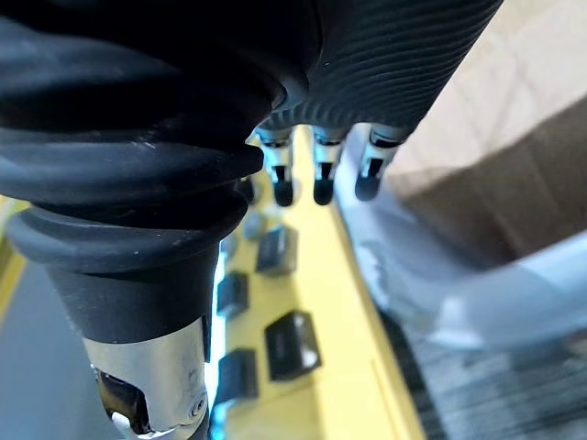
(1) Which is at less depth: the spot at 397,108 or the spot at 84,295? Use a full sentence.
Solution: Of the spot at 397,108 and the spot at 84,295, the camera is closer to the spot at 84,295.
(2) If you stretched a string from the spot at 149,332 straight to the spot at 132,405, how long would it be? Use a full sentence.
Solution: The straight-line distance between the spot at 149,332 and the spot at 132,405 is 1in.
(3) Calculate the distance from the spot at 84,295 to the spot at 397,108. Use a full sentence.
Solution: Taking depth into account, the spot at 84,295 and the spot at 397,108 are 4in apart.
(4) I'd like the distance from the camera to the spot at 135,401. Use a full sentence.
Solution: The distance from the camera to the spot at 135,401 is 3in.
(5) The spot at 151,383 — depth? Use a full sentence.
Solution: The camera sees the spot at 151,383 at a depth of 3in.
